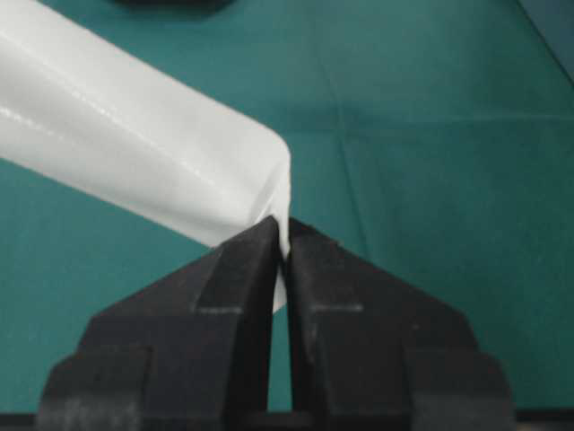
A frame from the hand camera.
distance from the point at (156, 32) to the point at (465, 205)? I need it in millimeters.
280 millimetres.
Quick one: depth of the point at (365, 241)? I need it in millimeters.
351 millimetres.
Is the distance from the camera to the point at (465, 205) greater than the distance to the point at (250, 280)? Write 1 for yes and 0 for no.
1
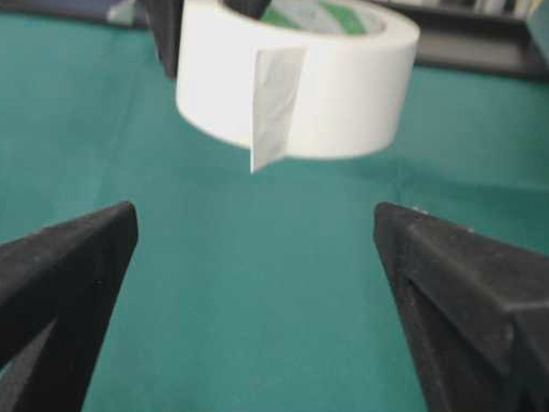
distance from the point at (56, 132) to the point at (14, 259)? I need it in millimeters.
510 millimetres.
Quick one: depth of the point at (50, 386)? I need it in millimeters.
119 millimetres.
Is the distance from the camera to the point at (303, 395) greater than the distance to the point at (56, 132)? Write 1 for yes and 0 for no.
0
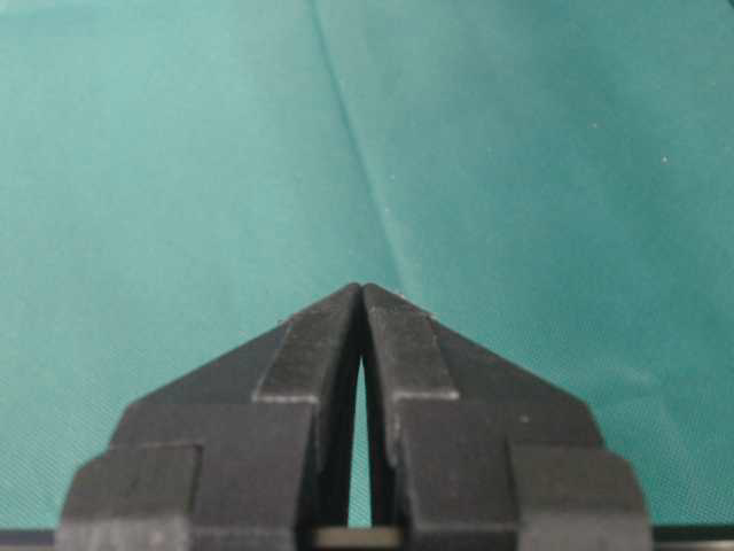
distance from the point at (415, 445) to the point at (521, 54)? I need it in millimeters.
308 millimetres.
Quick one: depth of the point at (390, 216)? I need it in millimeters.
302 millimetres.
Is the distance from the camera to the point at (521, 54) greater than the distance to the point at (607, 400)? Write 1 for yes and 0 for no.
1
